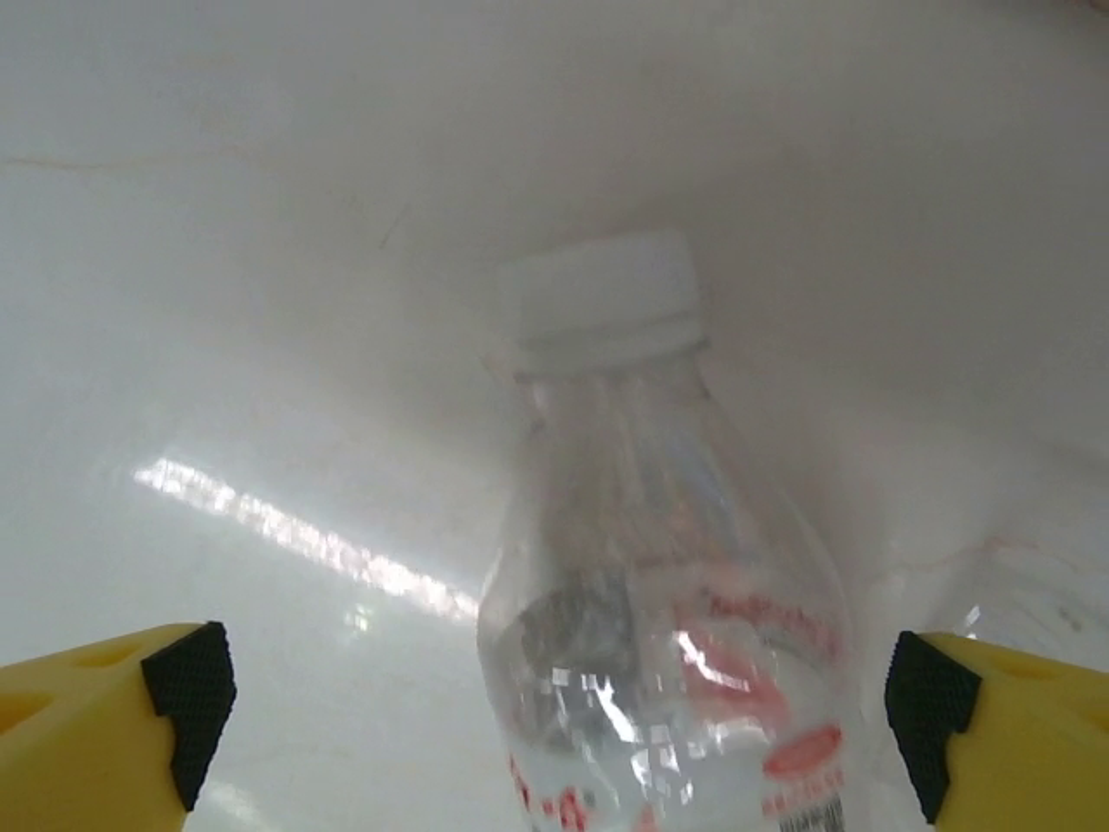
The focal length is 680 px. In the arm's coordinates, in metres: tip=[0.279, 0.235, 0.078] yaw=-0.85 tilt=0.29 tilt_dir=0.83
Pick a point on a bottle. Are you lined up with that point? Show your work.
Bottle: at (714, 624)
Going straight down, the gripper lands at: (568, 516)
Offset right in the picture ~ 0.023 m
Offset up in the picture ~ 0.001 m
Picture right, in the arm's axes = (cos(yaw), sin(yaw)) = (cos(-0.85), sin(-0.85)) = (0.660, -0.751)
Picture up, in the arm's axes = (-sin(yaw), cos(yaw)) = (0.751, 0.660)
Move = offset right * picture right + offset up * picture up = 0.023 * (0.660, -0.751) + 0.001 * (0.751, 0.660) = (0.016, -0.017) m
Target = tip + move = (0.279, 0.235) + (0.016, -0.017) = (0.295, 0.218) m
Length of the move = sqrt(0.016**2 + (-0.017)**2) = 0.023 m
Lined up (within 0.02 m)? 0.023 >= 0.02, so no
